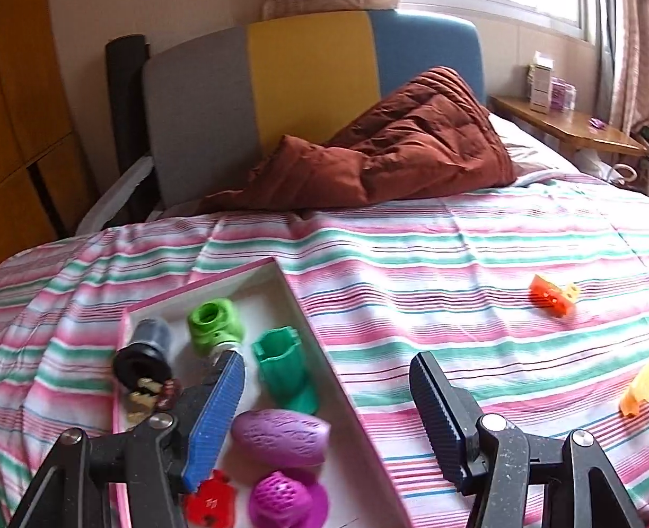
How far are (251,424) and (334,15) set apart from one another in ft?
3.49

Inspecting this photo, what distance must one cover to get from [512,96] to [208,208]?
4.411 ft

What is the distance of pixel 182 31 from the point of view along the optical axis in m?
0.91

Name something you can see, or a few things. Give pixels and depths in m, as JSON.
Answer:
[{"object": "magenta domed cap", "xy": [289, 502], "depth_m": 0.152}, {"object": "teal ribbed cup", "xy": [283, 372], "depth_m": 0.229}, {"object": "purple oval shell", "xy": [281, 438], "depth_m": 0.198}, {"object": "red block", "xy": [212, 510], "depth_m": 0.166}, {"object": "black cylinder", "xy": [146, 356], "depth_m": 0.237}]

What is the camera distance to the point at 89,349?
0.31 m

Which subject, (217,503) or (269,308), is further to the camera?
(269,308)

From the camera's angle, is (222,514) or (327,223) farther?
(327,223)

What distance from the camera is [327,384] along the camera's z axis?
0.815 feet

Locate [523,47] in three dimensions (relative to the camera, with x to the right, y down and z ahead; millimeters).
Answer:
(883, -969, 1006)

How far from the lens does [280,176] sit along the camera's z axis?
17.46 inches

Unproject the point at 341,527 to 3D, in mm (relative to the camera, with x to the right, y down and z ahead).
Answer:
(11, 176, 165)

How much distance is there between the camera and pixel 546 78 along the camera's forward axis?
837 mm

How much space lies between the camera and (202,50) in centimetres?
81.4

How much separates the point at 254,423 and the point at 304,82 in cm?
92.5

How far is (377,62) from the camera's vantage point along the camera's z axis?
2.755 ft

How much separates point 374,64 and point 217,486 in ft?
3.38

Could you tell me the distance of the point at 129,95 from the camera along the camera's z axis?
0.89 m

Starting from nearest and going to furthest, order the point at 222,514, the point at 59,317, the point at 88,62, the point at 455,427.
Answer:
the point at 455,427, the point at 222,514, the point at 59,317, the point at 88,62
